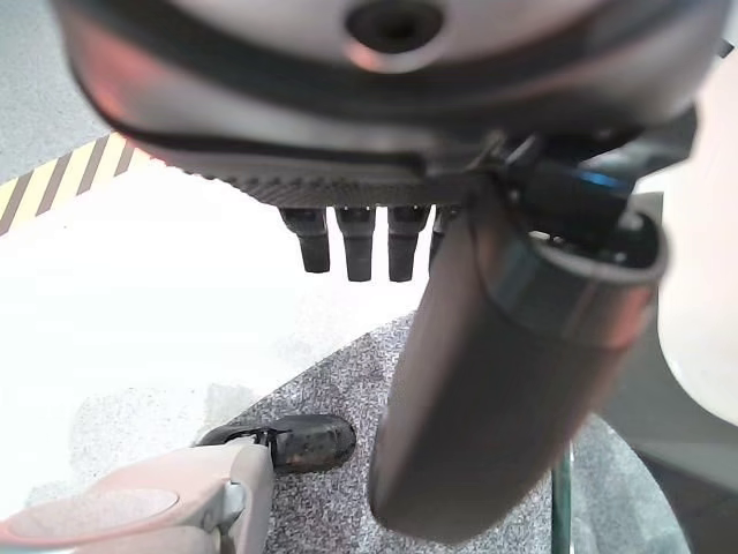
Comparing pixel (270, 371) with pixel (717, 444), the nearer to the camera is pixel (717, 444).
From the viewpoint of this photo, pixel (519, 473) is 2.6 inches away.
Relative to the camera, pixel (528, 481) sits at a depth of 2.7 inches.
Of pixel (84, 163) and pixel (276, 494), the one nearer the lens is pixel (276, 494).
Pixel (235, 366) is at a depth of 19.4 inches.
